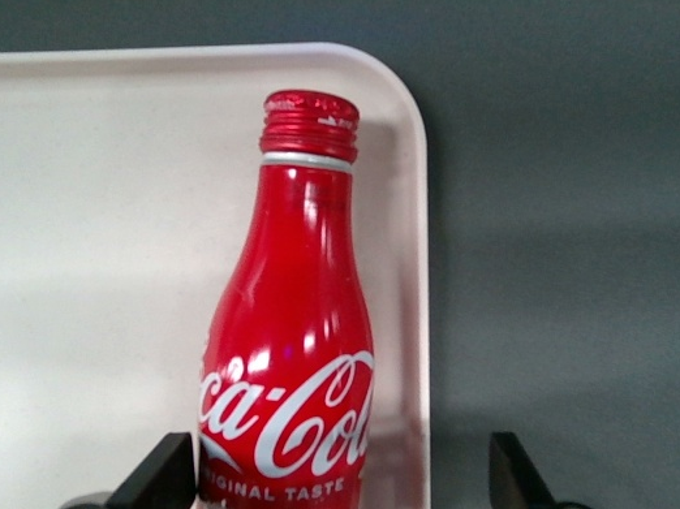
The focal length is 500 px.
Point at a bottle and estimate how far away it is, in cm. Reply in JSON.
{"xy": [288, 361], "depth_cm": 13.2}
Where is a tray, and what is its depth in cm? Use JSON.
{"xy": [103, 168], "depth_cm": 18.4}
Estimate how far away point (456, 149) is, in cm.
18.3
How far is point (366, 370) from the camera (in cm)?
14.6
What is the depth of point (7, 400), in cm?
19.0
